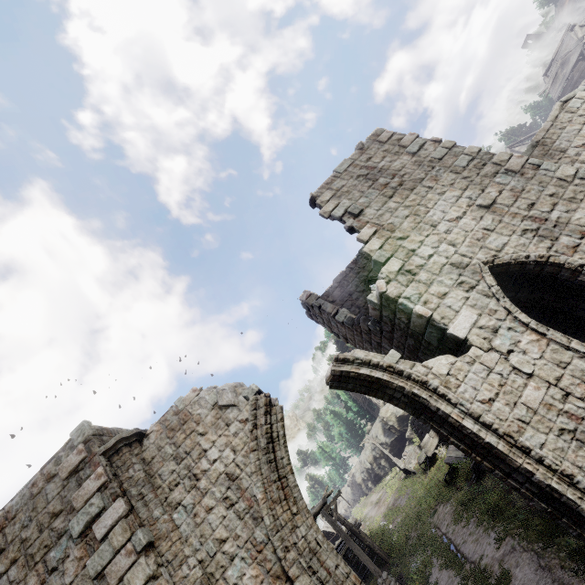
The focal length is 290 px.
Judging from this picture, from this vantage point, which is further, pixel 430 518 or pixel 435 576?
pixel 430 518

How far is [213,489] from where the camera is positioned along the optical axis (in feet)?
19.8

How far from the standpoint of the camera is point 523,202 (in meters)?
7.74

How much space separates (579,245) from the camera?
266 inches

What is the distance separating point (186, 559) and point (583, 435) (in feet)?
24.4

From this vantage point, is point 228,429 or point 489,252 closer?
point 228,429

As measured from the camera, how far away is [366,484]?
46.7 metres

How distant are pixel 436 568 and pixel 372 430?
99.9 ft

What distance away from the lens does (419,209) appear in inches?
334

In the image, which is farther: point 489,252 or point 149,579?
point 489,252

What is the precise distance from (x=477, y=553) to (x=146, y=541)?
11.5m

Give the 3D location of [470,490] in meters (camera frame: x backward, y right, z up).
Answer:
(-14.12, 8.59, -9.56)

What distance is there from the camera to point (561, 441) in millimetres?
5098

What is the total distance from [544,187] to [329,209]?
5.75 meters

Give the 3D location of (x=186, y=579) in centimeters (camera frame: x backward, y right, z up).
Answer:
(-525, -189, -514)

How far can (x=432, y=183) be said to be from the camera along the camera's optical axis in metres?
8.88

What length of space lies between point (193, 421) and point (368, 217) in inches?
288

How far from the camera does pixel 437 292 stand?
7039 mm

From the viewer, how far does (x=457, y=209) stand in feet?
26.7

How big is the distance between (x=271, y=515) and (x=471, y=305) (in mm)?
5999

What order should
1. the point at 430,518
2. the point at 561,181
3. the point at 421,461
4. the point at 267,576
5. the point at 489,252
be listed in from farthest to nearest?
1. the point at 421,461
2. the point at 430,518
3. the point at 561,181
4. the point at 489,252
5. the point at 267,576

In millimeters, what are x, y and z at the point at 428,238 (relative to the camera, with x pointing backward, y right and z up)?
(-7898, 3665, 1469)

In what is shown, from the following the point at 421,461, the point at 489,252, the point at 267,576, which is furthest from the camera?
the point at 421,461
